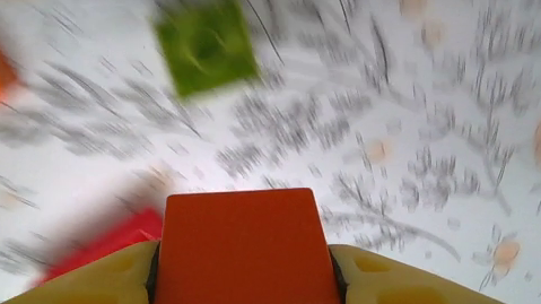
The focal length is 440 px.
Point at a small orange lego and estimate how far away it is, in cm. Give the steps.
Pixel: (245, 269)
Edge pixels: (156, 287), (334, 279)
Span in pixels = sqrt((334 - 156)^2 + (287 - 279)^2) = 178 px
Real span: about 3.1 cm
Distance = focal length * real span / span in pixels = 440 * 3.1 / 178 = 7.7 cm
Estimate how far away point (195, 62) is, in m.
0.156
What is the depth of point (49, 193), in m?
0.186
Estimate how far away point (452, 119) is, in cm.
19.5
